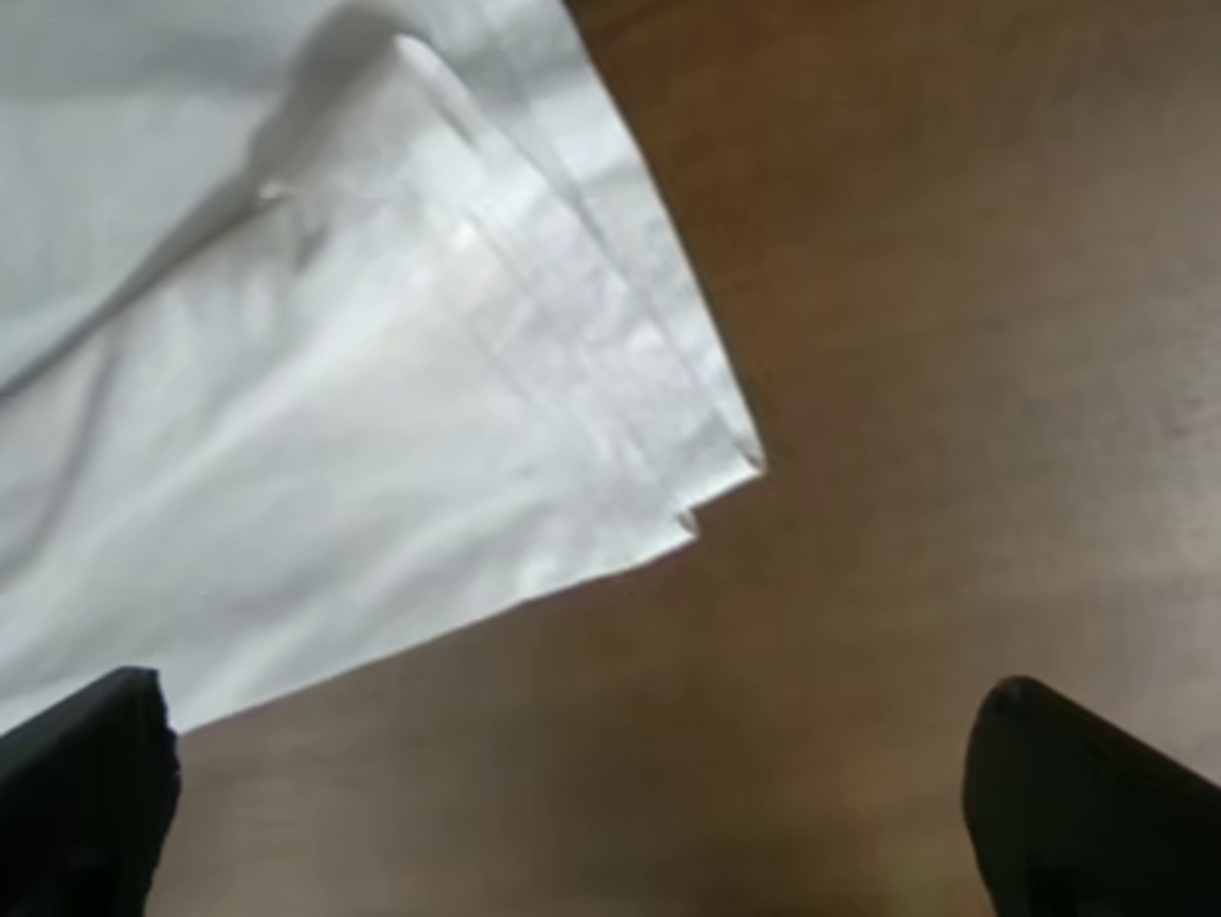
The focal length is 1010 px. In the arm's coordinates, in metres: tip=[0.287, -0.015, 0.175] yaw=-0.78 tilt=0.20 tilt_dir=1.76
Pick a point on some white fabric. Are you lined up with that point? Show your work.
White fabric: pixel (156, 342)
Where the gripper would land: (692, 274)
Offset right in the image ≈ -0.161 m
Offset up in the image ≈ -0.027 m
Image right, in the arm's axes = (cos(yaw), sin(yaw)) = (cos(-0.78), sin(-0.78)) = (0.711, -0.703)
Image up, in the arm's axes = (-sin(yaw), cos(yaw)) = (0.703, 0.711)
Move = offset right · image right + offset up · image up = -0.161 · (0.711, -0.703) + (-0.027) · (0.703, 0.711) = (-0.133, 0.094) m
New position = tip + move = (0.287, -0.015) + (-0.133, 0.094) = (0.154, 0.079) m
Distance to move = √((-0.133)² + 0.094²) = 0.163 m
Lined up (within 0.02 m)? 0.163 ≥ 0.02, so no
